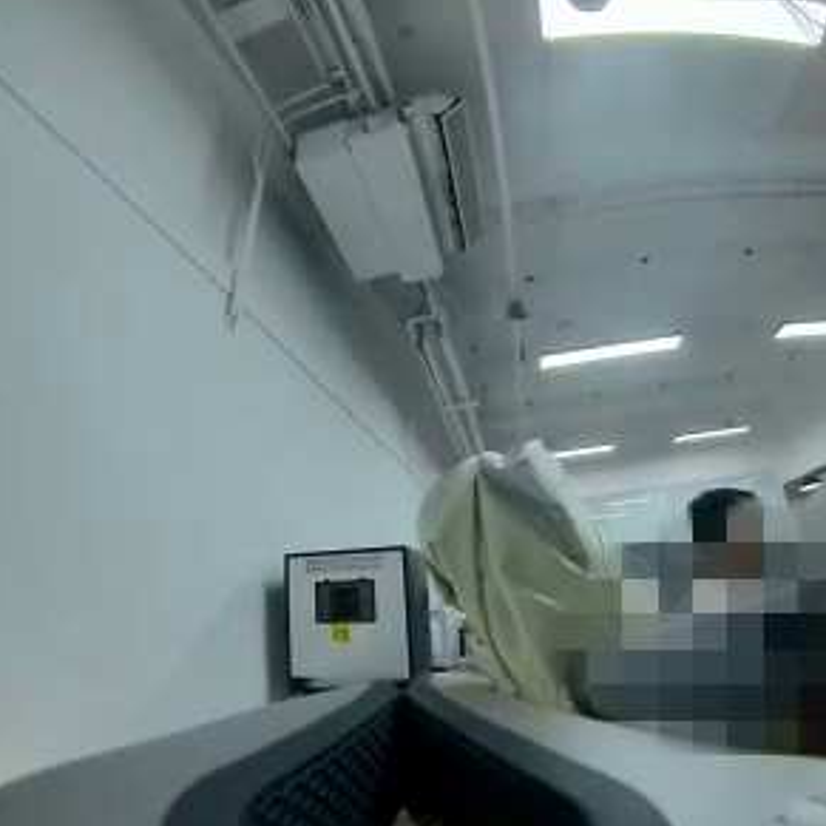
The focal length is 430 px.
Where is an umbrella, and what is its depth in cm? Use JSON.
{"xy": [509, 580], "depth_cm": 16.5}
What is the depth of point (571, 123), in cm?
197.5
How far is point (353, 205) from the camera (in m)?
1.880
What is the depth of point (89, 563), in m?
0.792
